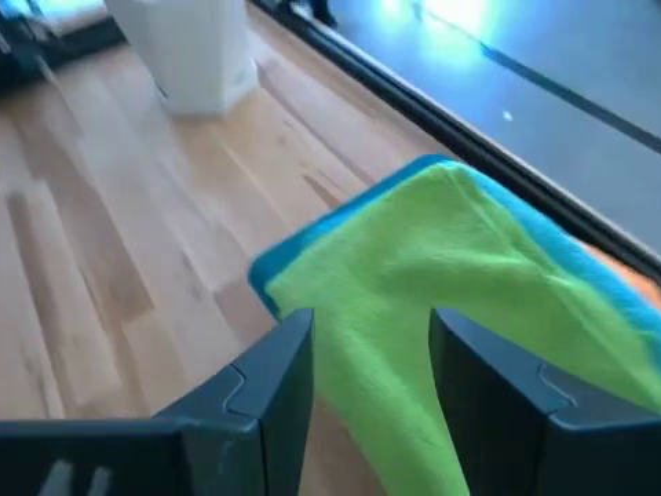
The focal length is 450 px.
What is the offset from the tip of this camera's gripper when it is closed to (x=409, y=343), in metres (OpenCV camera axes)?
(0.033, 0.034, 0.136)

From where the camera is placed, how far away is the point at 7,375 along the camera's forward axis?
0.350m

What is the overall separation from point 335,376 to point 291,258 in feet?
0.331

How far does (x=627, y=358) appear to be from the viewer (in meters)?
0.222

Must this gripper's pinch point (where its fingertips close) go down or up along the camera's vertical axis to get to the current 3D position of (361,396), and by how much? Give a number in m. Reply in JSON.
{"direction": "down", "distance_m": 0.055}

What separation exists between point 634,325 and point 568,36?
2631 mm

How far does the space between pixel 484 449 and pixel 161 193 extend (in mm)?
447

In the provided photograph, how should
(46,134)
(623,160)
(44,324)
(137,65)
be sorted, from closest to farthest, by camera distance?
1. (44,324)
2. (46,134)
3. (137,65)
4. (623,160)

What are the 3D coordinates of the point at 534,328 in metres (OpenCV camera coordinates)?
(0.111, 0.044, 0.240)

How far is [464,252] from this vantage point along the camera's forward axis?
0.864ft

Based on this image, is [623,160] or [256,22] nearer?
[256,22]

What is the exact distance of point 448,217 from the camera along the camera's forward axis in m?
0.287

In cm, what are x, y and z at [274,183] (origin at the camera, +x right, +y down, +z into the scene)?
(-5.8, -6.6, 46.0)

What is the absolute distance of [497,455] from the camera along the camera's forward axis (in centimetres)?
7.2

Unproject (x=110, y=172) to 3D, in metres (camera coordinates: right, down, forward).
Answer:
(-0.243, -0.083, 0.490)

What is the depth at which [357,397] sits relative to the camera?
0.730ft

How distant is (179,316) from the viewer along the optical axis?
372 mm

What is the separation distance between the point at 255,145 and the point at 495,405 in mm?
463

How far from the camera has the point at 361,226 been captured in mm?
288

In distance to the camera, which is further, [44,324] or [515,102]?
[515,102]

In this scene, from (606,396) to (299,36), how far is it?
661mm

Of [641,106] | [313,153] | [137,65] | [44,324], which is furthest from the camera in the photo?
[641,106]

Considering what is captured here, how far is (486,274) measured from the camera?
25.1cm

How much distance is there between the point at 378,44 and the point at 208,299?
7.702 feet

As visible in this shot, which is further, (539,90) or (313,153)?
(539,90)

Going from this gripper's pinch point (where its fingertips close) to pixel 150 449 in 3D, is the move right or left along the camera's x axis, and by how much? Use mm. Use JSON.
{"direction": "left", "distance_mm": 24}

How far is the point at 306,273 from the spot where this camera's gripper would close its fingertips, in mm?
167
